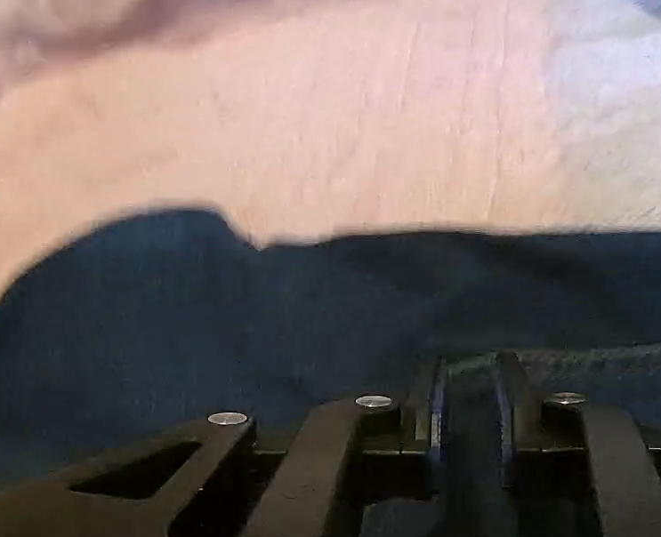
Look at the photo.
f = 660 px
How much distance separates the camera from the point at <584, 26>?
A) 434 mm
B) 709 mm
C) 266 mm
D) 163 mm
A) 434 mm
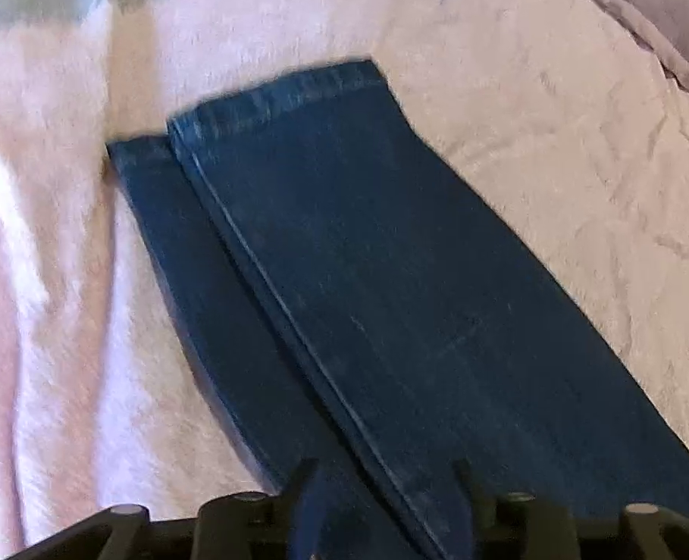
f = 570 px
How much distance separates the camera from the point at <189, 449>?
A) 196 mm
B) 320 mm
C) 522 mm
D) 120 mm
A) 196 mm
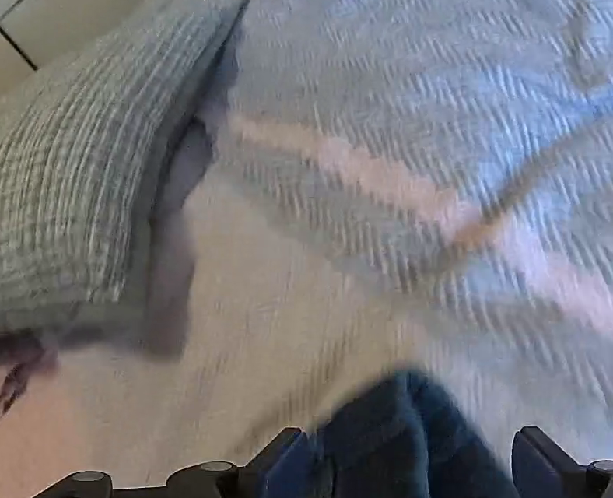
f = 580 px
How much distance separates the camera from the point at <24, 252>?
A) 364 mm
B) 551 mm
A) 364 mm
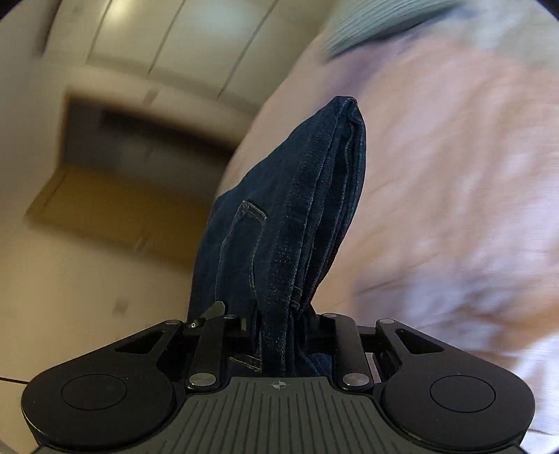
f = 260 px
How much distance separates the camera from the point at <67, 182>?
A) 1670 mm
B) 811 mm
A) 1670 mm
